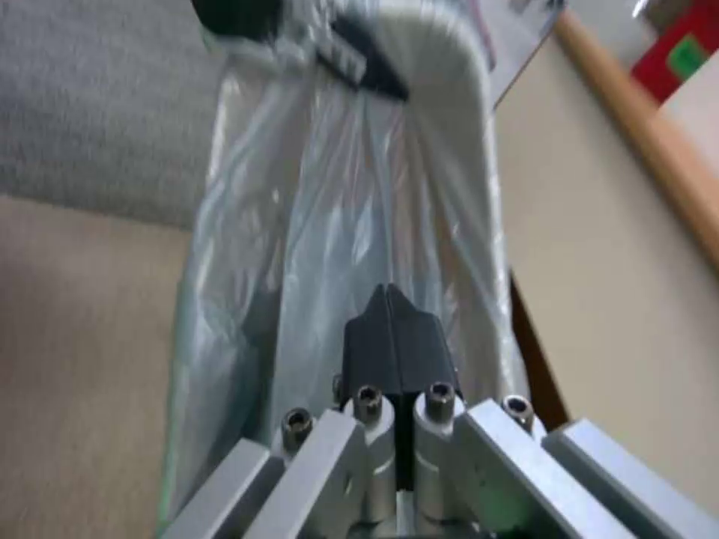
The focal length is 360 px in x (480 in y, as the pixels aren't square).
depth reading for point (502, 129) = 46.6 centimeters
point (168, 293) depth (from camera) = 50.7 centimeters
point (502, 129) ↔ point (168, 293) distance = 47.9 centimeters
